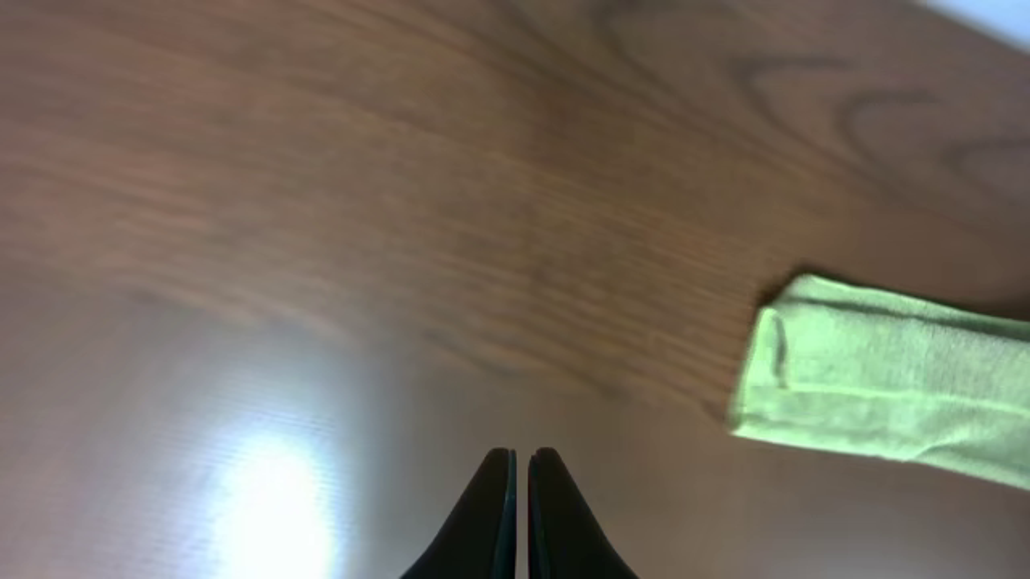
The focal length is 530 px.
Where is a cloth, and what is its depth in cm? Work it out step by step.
Location: (885, 377)
Edges: (879, 455), (907, 298)
Apparent span = √((907 - 879)² + (455 - 298)²) = 159 px
Physical span ≈ 12.9 cm
Distance = focal length · physical span / apparent span = 530 · 12.9 / 159 = 43.0 cm
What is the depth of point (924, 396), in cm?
42.5
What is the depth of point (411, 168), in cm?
32.9
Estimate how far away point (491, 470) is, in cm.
8.1
